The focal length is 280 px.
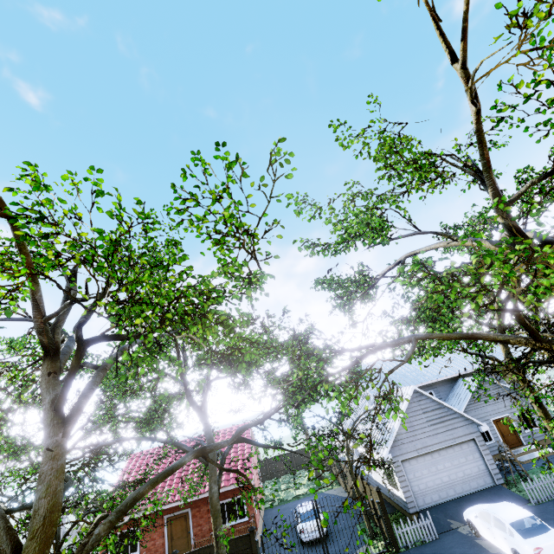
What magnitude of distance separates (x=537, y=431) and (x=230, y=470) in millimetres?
27297

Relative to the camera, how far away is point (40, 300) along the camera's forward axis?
658 cm

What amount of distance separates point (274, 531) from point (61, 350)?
7425 millimetres

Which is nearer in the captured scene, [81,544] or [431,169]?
[81,544]

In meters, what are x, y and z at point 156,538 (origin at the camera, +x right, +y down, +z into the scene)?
(-7.81, 16.93, 17.91)

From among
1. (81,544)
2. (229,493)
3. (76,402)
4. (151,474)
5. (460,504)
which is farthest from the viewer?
(229,493)

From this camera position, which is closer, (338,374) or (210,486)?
(338,374)

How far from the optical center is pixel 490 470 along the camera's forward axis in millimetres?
16531

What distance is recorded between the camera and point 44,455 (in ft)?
17.1

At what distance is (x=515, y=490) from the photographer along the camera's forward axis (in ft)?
52.6

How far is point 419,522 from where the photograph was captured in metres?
15.2

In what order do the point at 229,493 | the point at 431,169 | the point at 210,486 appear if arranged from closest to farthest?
the point at 431,169 → the point at 210,486 → the point at 229,493

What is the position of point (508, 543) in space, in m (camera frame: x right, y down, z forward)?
(9.26, 10.65, 11.08)

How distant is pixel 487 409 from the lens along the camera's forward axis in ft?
73.9

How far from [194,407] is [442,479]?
1521 centimetres

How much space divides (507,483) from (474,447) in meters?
2.92

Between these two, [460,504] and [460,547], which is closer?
[460,547]

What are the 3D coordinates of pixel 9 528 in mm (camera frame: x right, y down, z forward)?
(-4700, 4426, 4875)

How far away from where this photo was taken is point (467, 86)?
6.02m

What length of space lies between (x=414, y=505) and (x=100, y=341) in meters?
19.1

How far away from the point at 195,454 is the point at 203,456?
265mm

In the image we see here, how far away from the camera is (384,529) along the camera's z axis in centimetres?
1398

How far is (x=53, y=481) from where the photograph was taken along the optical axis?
5016 millimetres
